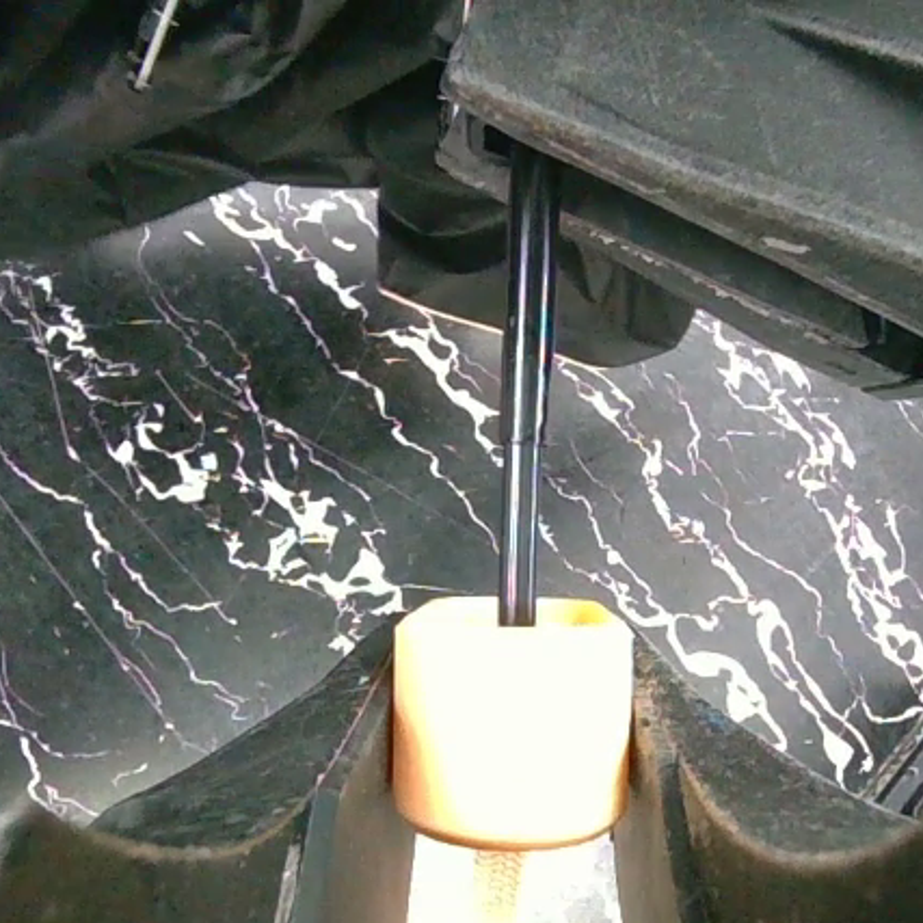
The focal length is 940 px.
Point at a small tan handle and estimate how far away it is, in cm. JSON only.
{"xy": [513, 692], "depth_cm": 11.3}
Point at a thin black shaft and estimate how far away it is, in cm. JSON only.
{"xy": [532, 171], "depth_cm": 12.6}
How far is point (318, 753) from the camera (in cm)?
10.4
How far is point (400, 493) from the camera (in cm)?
42.9
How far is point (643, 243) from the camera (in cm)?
13.3
